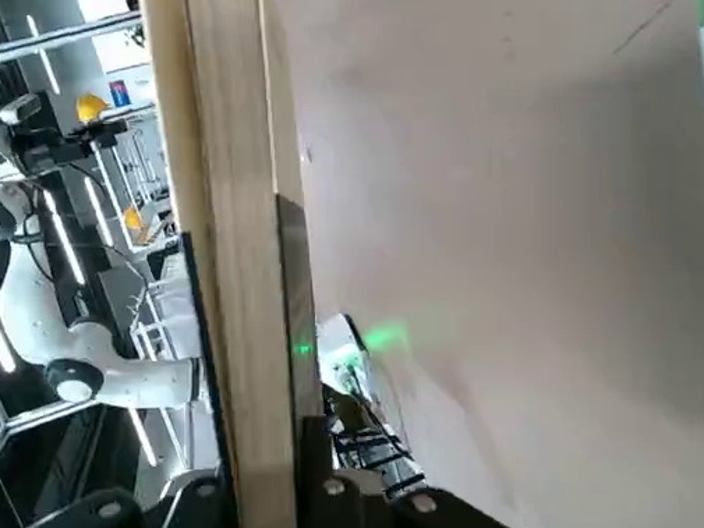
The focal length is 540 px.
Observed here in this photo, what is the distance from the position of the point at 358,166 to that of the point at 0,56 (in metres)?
1.329

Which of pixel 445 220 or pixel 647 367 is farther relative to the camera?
pixel 445 220

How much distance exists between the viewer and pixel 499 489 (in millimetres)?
741

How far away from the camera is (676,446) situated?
38.5 centimetres

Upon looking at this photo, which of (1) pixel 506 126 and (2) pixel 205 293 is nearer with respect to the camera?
(2) pixel 205 293

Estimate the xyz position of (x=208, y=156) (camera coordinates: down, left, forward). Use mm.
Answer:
(-20, 26, 96)

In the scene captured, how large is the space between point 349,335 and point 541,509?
72.6 cm

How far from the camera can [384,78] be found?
2.190 ft

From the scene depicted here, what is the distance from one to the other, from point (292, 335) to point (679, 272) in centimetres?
30.5

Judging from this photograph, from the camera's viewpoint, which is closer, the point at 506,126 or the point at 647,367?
the point at 647,367

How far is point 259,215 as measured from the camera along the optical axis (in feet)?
0.325

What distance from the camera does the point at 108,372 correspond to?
1.007 metres

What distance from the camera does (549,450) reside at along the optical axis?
56.6cm

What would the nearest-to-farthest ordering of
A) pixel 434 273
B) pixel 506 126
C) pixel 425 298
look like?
1. pixel 506 126
2. pixel 434 273
3. pixel 425 298

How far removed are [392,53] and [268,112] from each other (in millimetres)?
571

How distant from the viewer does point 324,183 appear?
1.176 m

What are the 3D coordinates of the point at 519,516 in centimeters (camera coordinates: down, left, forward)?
(32.0, -21.1, 70.6)

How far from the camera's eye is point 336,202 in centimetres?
111.8

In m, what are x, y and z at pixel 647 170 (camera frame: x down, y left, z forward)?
(-0.056, -0.176, 0.331)

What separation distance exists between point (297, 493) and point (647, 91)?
0.304 m

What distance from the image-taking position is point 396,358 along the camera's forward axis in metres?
1.057

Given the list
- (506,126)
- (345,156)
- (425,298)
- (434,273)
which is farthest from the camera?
(345,156)

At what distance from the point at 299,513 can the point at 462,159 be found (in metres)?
0.474
